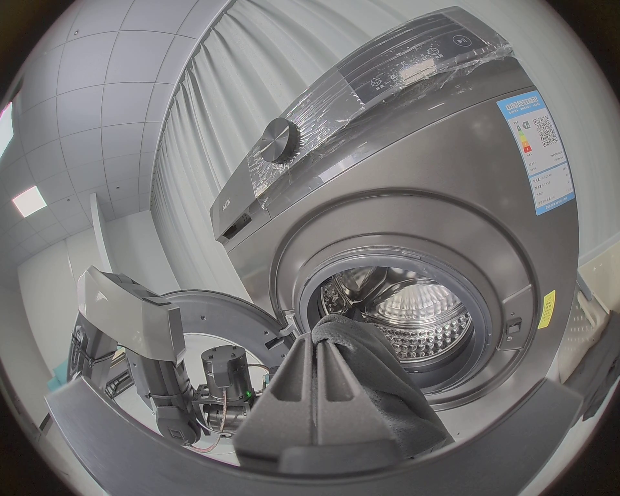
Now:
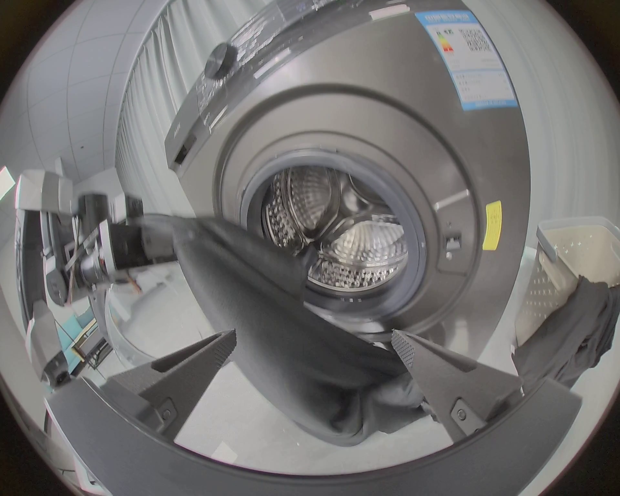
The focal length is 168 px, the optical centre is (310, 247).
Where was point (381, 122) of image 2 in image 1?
[463, 231]
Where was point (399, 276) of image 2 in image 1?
[459, 350]
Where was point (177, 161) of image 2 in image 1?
[227, 235]
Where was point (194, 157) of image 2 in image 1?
[247, 237]
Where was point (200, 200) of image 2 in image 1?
[252, 278]
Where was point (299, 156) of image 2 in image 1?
[376, 259]
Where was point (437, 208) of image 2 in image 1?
[504, 302]
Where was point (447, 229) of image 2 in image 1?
[510, 317]
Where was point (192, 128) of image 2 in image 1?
[246, 209]
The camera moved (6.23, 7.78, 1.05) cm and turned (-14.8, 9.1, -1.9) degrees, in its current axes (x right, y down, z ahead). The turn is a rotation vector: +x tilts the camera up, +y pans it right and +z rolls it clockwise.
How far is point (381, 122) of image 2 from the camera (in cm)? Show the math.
Same point in image 1: (463, 231)
Lens distortion: too large to triangulate
Depth by eye ≈ 13.6 cm
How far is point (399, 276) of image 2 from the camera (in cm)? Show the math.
Same point in image 1: (459, 350)
Lens distortion: too large to triangulate
Depth by eye ≈ 28.0 cm
